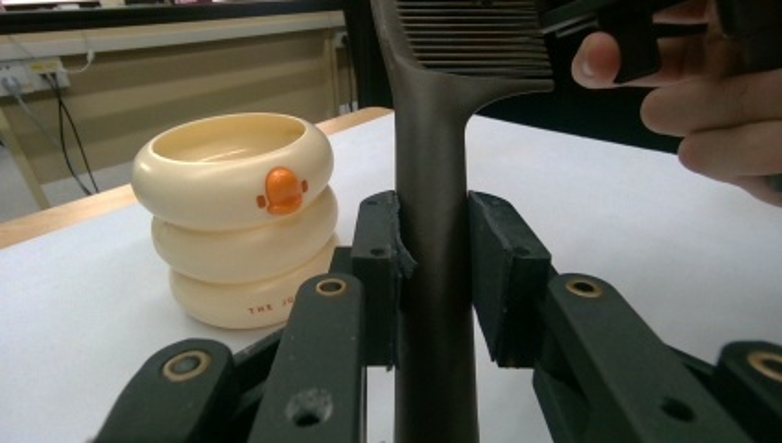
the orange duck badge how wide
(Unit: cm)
1.6
